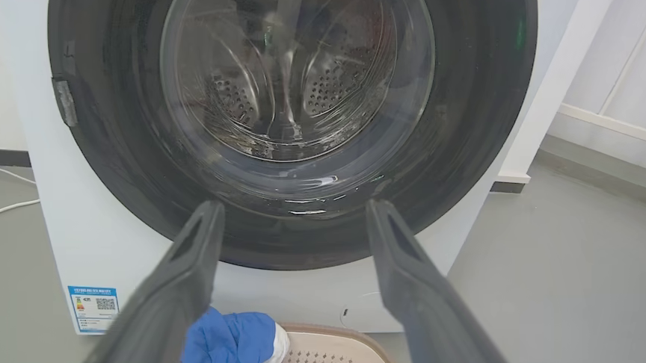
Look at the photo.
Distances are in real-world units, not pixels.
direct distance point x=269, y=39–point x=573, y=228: 49.1 inches
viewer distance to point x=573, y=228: 48.9 inches
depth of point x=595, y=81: 65.0 inches
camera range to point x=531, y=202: 53.3 inches
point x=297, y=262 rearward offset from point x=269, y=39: 2.8 inches
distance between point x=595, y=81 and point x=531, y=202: 29.2 inches
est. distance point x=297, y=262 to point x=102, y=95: 12.1 inches
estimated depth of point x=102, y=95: 14.5 inches
